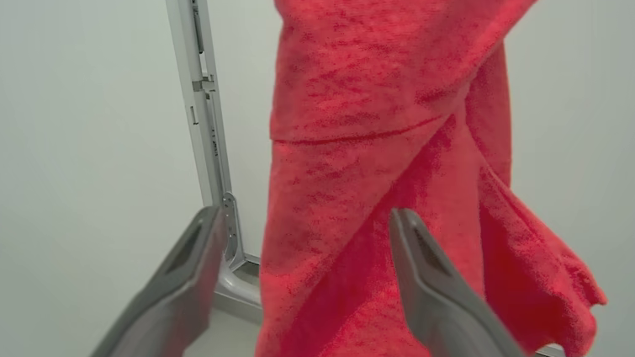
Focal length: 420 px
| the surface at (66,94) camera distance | 21.8 inches |
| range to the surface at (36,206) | 20.8 inches |
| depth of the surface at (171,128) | 28.1 inches |
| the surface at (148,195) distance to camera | 26.9 inches |
